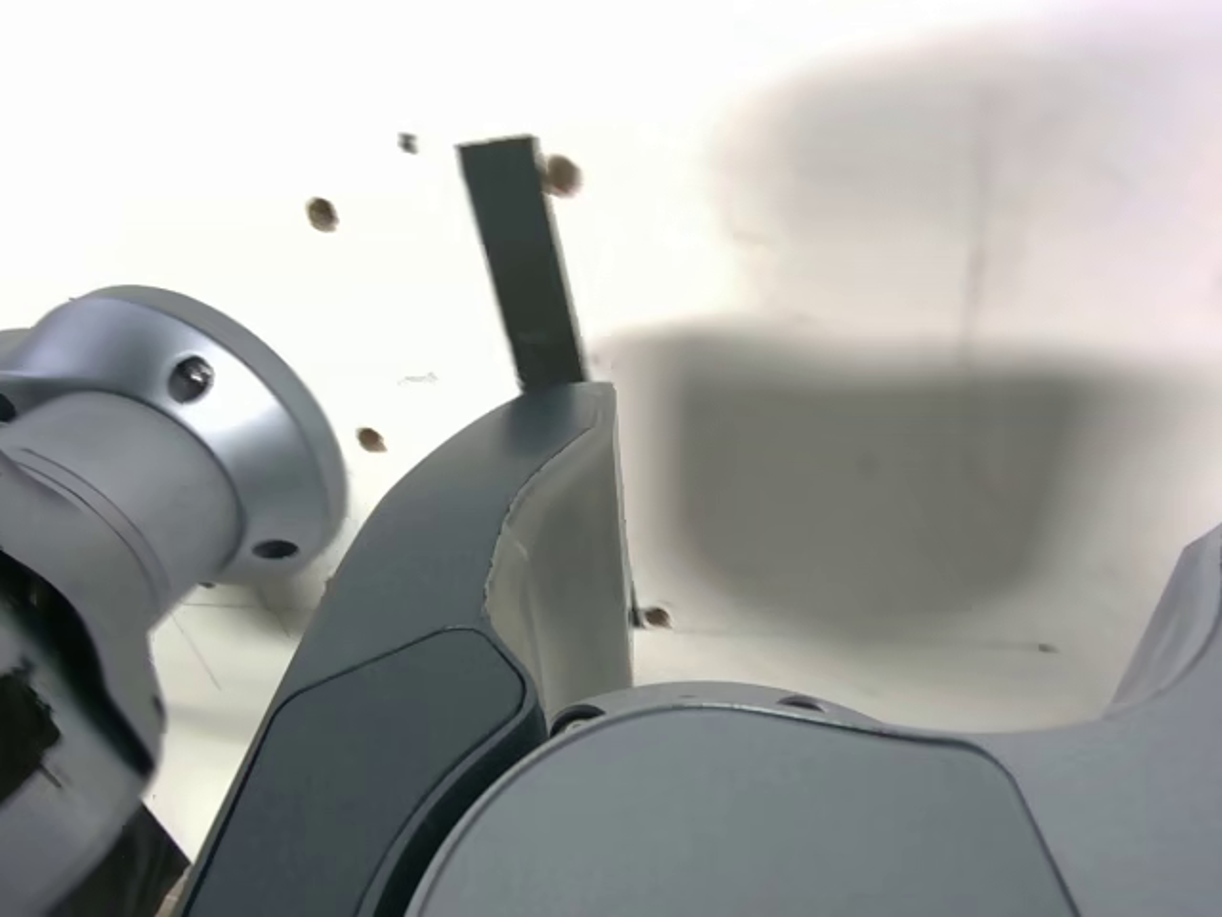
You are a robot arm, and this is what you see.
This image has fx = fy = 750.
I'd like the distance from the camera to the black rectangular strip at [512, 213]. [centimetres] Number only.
17.6
